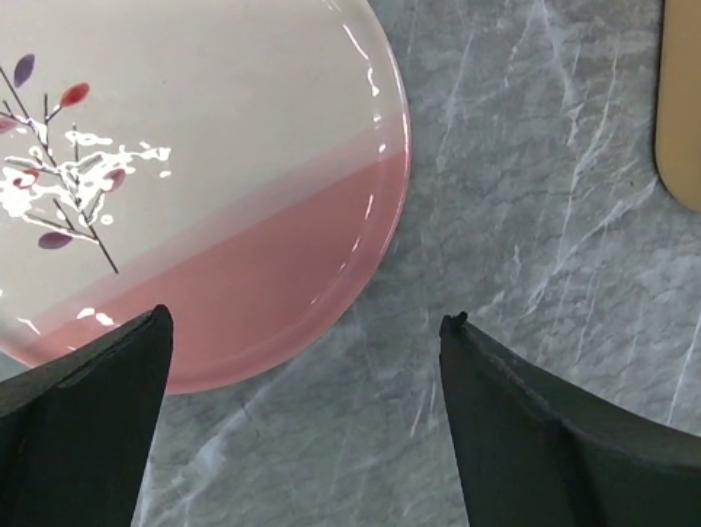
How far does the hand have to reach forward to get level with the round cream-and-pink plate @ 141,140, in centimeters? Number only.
10.5

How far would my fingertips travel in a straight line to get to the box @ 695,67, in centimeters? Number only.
25.1

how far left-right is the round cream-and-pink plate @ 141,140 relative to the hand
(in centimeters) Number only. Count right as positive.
-7.2

